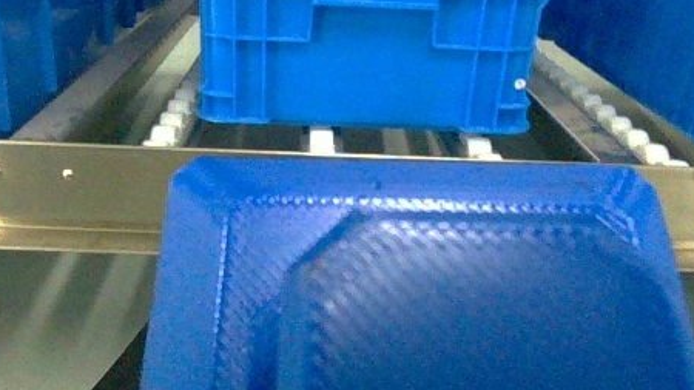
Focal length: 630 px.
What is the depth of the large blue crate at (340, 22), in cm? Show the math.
Physical size ≈ 28.6 cm
Endpoints: (203, 18), (534, 30)
Size in pixels = √((534 - 203)² + (30 - 18)²) = 331 px
Depth = focal length · physical size / size in pixels = 630 · 28.6 / 331 = 54.4 cm
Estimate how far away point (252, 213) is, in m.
0.075
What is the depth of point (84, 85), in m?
0.605
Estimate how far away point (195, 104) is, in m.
0.647
